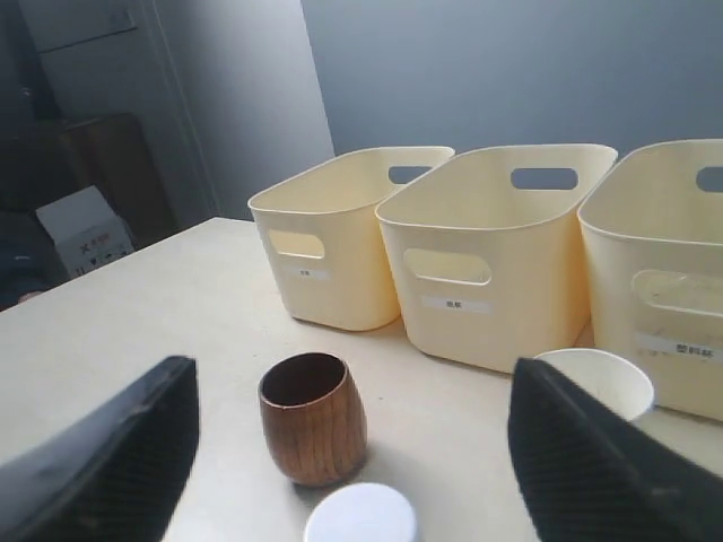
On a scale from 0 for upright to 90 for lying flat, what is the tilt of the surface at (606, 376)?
7°.

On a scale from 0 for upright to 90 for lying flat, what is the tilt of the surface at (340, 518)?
88°.

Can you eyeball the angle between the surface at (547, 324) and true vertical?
5°.

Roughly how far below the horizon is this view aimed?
24°.

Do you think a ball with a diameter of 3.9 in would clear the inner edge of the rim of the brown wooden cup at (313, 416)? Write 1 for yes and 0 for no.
0

